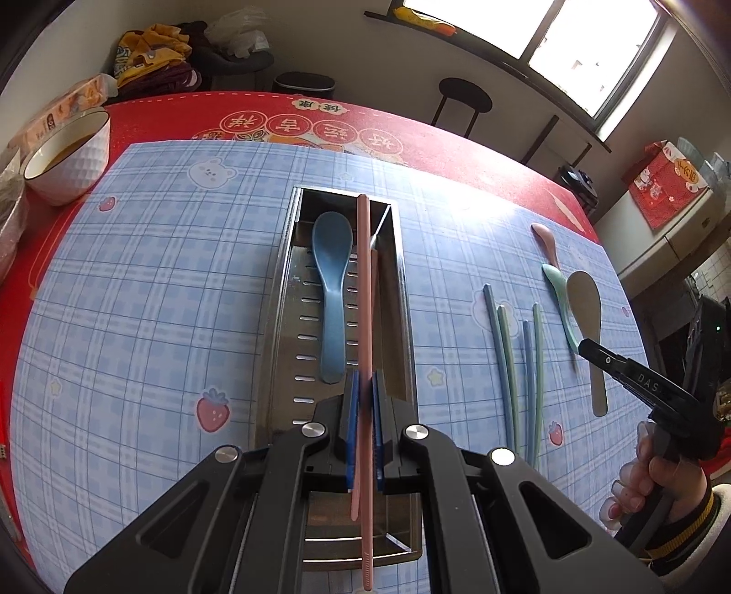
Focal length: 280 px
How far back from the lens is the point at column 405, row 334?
About 186 mm from the camera.

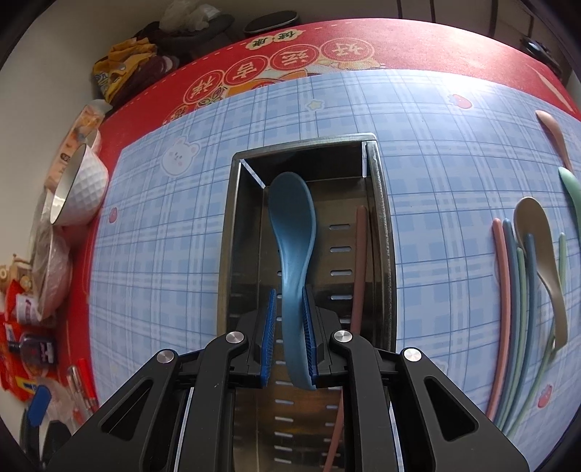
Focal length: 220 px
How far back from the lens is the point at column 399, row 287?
About 130 mm from the camera.

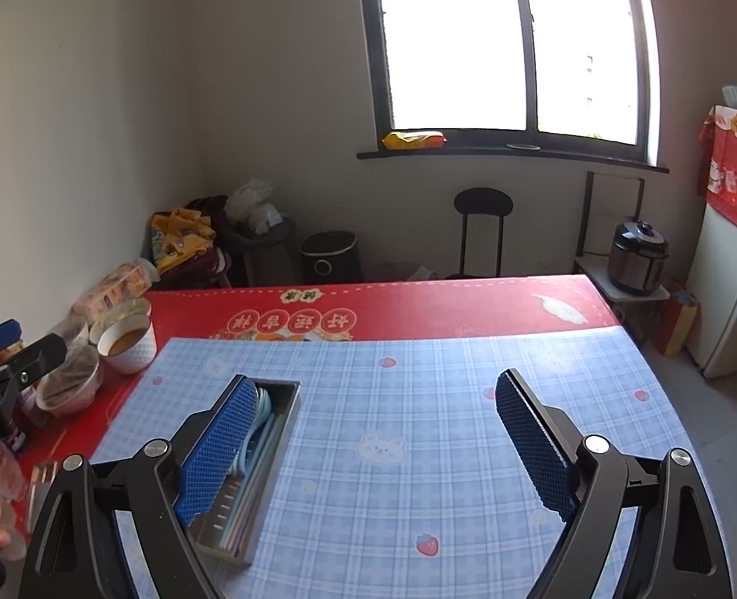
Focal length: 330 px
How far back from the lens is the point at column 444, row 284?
About 740 mm from the camera.

